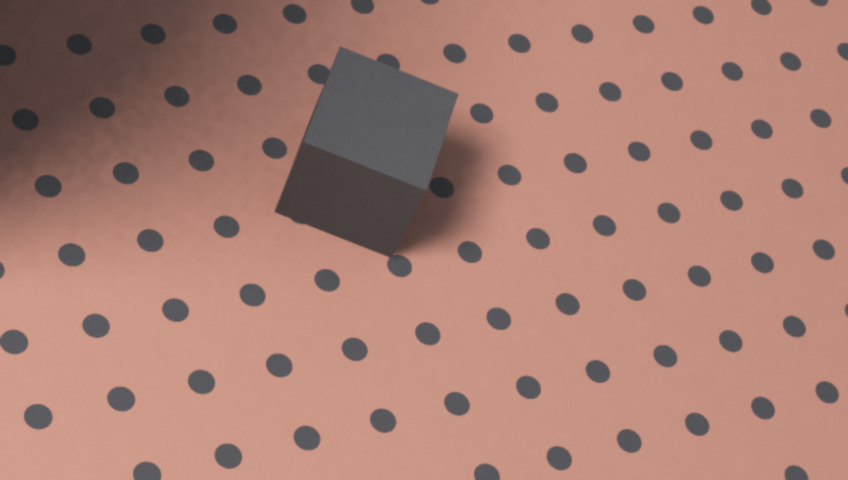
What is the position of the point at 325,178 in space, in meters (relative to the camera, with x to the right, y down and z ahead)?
(-0.038, -0.024, 0.849)

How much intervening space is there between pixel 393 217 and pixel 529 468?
11.0 cm

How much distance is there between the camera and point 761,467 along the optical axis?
87.6 cm

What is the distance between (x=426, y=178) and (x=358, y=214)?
36 millimetres

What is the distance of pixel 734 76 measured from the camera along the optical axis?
38.67 inches

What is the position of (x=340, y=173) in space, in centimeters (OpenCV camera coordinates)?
(-3.2, -2.5, 84.4)

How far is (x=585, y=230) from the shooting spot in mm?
914

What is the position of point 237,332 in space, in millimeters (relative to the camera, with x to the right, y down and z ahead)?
(-71, 35, 841)

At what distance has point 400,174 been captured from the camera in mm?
839

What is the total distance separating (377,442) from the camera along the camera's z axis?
32.79 inches

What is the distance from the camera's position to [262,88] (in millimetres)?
906

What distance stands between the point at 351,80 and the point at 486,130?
0.297ft

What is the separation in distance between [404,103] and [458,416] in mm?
123

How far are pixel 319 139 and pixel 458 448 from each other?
0.13 metres

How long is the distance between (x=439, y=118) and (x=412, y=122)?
0.01 m

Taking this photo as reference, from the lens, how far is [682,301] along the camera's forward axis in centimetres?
90.8

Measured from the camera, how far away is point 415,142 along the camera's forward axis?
33.43 inches

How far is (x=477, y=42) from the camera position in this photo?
3.120ft
